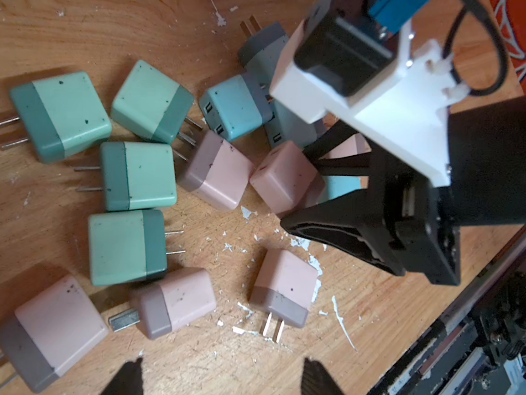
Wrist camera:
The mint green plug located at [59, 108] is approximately 0.044 metres in width.
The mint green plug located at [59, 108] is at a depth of 0.181 metres.
